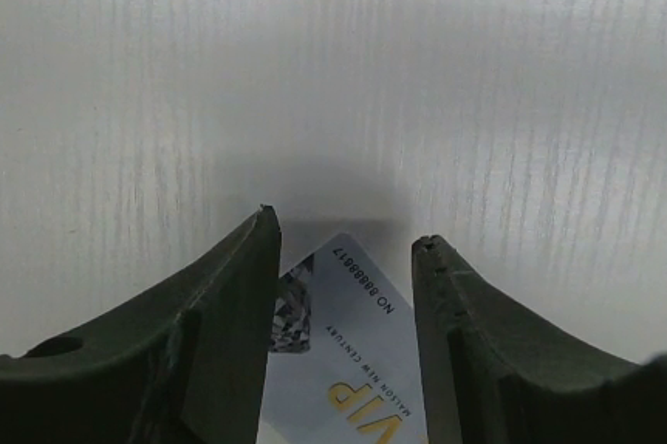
(1) What is the distance that the fingertips are from the pale grey credit card? Round it.
Solution: approx. 5 centimeters
